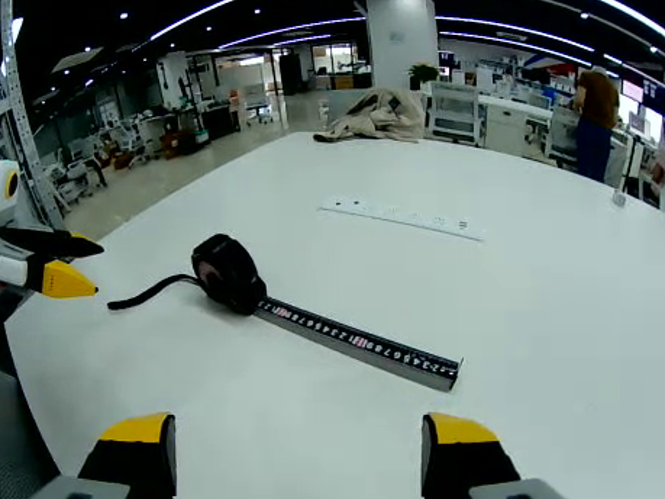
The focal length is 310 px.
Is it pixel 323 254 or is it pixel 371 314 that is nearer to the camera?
pixel 371 314

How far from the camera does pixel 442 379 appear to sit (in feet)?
0.82

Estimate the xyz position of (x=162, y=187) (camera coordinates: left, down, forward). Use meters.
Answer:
(1.909, -0.742, 3.075)

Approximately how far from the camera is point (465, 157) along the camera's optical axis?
32.61 inches

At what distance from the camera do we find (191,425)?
22.9cm

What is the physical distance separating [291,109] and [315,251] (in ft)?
18.73

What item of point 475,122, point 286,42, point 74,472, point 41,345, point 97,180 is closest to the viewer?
point 74,472

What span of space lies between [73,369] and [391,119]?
1124mm

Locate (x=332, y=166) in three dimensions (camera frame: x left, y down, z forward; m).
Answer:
(-0.003, -0.218, 0.783)

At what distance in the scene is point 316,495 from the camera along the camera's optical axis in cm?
18.0

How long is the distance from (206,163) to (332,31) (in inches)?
157.94

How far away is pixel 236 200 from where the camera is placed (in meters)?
0.64

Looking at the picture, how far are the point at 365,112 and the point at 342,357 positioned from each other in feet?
3.59

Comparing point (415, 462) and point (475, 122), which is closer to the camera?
point (415, 462)

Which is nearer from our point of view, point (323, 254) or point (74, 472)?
point (74, 472)

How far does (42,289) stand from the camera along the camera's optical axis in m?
0.17

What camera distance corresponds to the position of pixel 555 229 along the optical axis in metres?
0.48

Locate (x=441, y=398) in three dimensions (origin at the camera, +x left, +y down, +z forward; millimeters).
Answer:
(-104, 134, 247)

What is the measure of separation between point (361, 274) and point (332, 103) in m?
1.13

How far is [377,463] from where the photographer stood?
0.660 feet

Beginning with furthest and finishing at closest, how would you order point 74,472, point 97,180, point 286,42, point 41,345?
1. point 286,42
2. point 97,180
3. point 41,345
4. point 74,472

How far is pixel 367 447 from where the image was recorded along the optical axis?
214 mm

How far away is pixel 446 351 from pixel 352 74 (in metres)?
6.28
